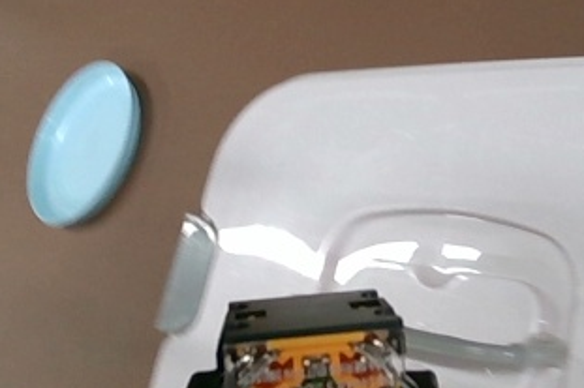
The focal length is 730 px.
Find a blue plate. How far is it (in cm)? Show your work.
Pixel: (87, 137)
Edge pixels: (47, 221), (122, 72)
Size in the image = sqrt((122 - 47)**2 + (221 - 72)**2) = 167 px
Physical size ~ 18.0 cm
Depth = focal length * physical size / size in the image = 730 * 18.0 / 167 = 78.7 cm
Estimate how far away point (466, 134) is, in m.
0.320
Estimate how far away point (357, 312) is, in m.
0.143
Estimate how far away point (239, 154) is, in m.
0.402
